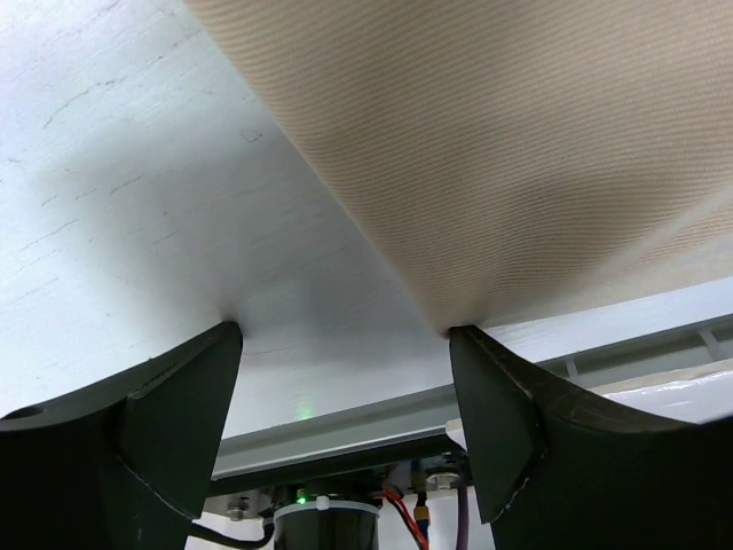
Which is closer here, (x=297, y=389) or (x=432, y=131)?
(x=432, y=131)

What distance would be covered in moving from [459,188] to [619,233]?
0.042m

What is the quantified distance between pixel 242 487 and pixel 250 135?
9.68 inches

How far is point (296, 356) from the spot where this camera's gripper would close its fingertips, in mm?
20

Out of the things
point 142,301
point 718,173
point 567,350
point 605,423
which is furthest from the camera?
point 567,350

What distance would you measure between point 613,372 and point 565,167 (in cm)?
10.8

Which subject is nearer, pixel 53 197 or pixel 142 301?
pixel 53 197

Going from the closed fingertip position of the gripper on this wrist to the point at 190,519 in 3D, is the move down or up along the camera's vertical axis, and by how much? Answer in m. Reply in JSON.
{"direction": "down", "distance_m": 0.043}

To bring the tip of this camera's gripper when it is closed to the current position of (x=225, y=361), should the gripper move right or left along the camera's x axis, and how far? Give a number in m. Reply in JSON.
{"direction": "left", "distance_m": 0.035}

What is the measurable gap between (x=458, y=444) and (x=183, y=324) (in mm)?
146

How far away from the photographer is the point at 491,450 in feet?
0.329

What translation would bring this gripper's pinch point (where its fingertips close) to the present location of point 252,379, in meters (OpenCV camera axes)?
(-0.034, 0.021, 0.021)

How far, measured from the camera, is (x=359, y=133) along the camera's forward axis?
85 mm

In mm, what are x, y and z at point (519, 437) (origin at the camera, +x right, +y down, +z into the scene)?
(30, 29, 82)

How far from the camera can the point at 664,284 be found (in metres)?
0.126

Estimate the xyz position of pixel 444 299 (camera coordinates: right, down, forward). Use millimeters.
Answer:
(25, 6, 130)

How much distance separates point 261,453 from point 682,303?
0.201 metres

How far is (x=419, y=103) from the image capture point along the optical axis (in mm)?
80

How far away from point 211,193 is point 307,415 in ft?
0.427

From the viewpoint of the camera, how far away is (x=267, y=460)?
228 mm

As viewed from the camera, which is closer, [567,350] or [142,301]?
[142,301]

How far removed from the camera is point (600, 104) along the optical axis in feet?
0.266

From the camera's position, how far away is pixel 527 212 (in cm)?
10.3

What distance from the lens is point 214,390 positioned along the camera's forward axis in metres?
0.128

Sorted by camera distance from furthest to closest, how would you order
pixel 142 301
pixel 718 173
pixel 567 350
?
pixel 567 350, pixel 142 301, pixel 718 173

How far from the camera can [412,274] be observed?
120mm

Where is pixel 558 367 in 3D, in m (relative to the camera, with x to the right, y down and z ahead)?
(0.076, 0.033, 0.169)
